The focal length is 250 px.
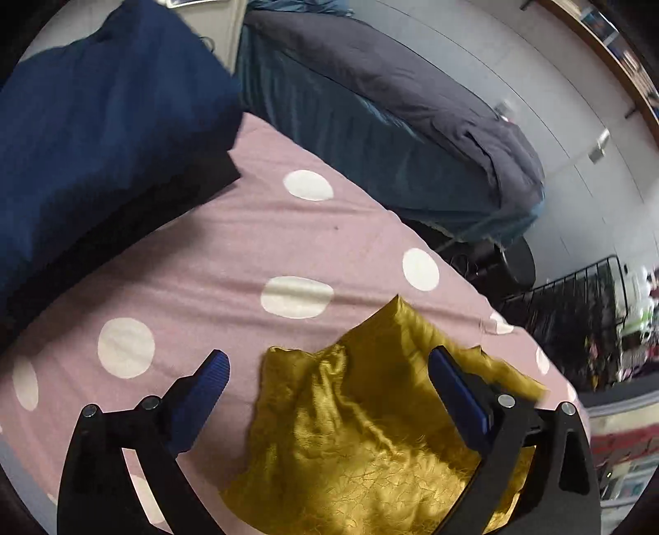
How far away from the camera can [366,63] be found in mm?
604

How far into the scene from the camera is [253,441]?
0.627ft

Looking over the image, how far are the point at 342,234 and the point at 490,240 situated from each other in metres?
0.777

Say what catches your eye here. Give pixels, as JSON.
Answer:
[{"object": "gold garment", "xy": [350, 432]}]

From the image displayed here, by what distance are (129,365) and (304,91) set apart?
98.3 centimetres

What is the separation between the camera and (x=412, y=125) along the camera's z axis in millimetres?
614

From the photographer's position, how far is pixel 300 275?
274mm

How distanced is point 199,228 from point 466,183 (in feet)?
2.244

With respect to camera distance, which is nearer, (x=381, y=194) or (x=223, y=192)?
(x=223, y=192)

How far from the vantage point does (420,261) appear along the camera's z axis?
0.350 m

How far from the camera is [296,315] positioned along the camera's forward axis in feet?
0.845

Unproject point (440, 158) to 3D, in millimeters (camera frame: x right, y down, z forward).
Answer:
(316, -340, 623)

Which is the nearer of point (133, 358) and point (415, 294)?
point (133, 358)

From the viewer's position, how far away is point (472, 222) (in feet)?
2.345

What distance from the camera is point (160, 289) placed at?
217mm

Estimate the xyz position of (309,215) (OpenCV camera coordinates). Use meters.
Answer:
(-0.025, -0.076, 0.307)

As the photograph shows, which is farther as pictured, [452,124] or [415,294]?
[452,124]

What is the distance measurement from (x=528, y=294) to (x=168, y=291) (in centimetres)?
154.2
